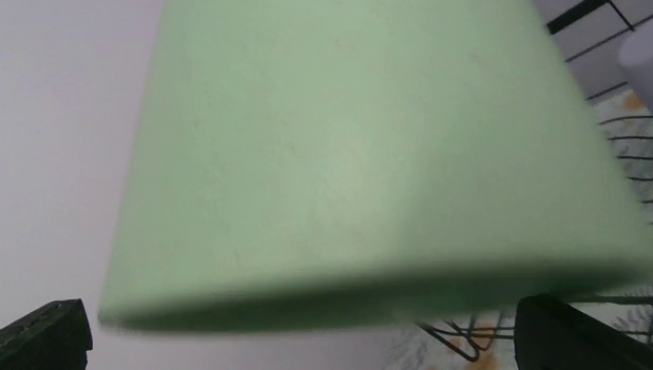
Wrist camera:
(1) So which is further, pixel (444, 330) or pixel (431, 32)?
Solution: pixel (444, 330)
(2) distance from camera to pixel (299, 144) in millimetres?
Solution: 60
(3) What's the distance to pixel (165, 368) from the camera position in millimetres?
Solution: 463
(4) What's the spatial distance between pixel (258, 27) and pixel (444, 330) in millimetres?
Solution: 529
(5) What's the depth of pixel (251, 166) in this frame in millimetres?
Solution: 61
